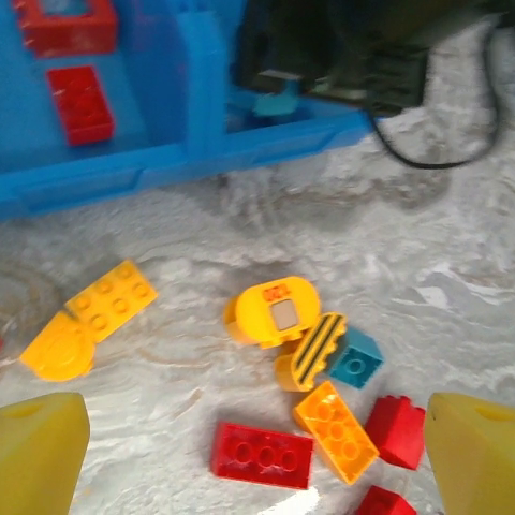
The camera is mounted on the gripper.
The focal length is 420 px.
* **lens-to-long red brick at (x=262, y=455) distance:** 27.1cm
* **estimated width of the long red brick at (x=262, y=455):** 3.2cm
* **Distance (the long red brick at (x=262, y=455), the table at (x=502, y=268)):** 30.9cm
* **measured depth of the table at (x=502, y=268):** 41.8cm
